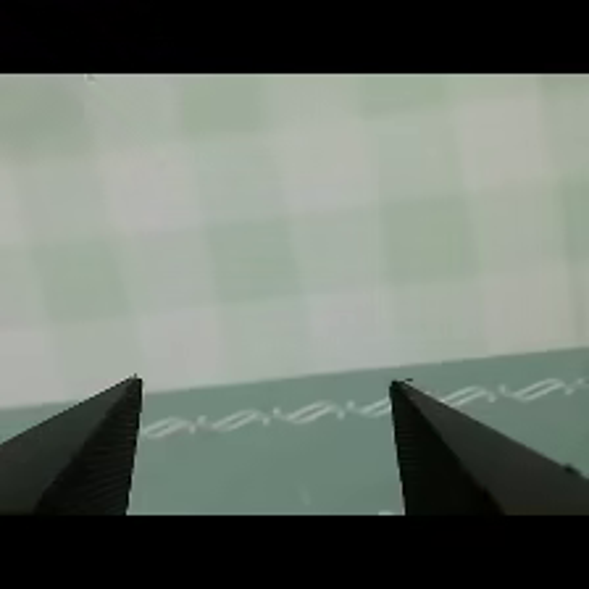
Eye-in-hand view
Q: Now find how far point x=411, y=172 is from point x=195, y=382. Use cm. Leave out the unit.
A: 13.8
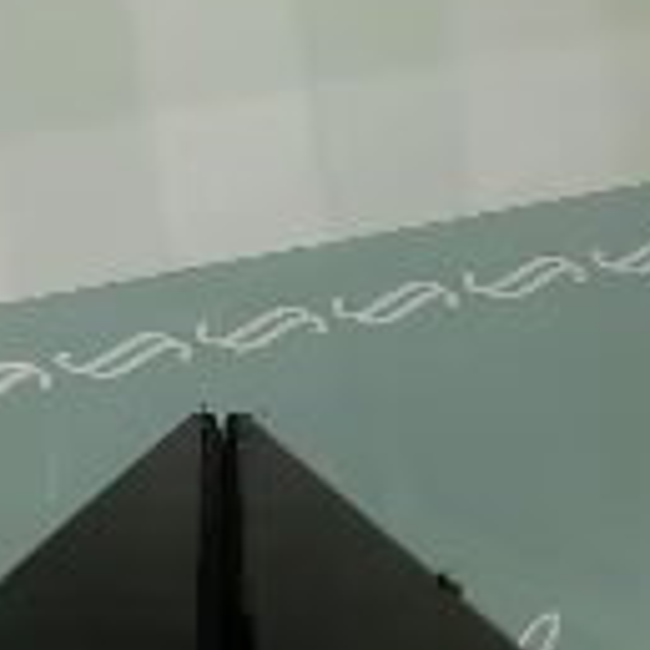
Q: Now find how far point x=47, y=264 is from point x=430, y=440. Use cm. Leave out the unit.
A: 10.9
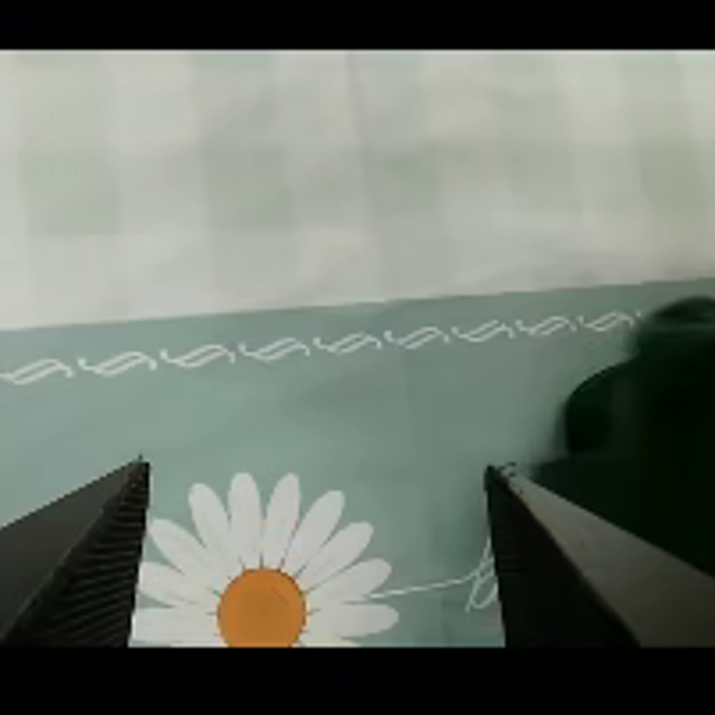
Q: Now find how far point x=193, y=119 is from point x=168, y=485. Use cm. Leave out the unit.
A: 17.0
